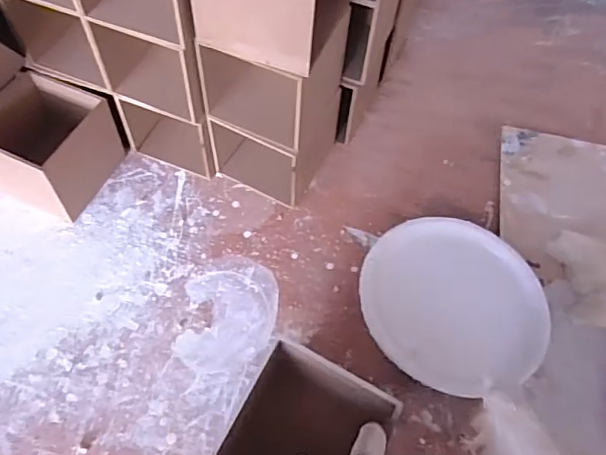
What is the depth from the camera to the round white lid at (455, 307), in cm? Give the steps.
Edges: (360, 307), (548, 307)
True size across the line of sight ≈ 18.2 cm
Size in the image = 548 - 360 = 188 px
Focal length ≈ 530 px
Distance from the camera = focal length * true size / size in the image = 530 * 18.2 / 188 = 51.3 cm
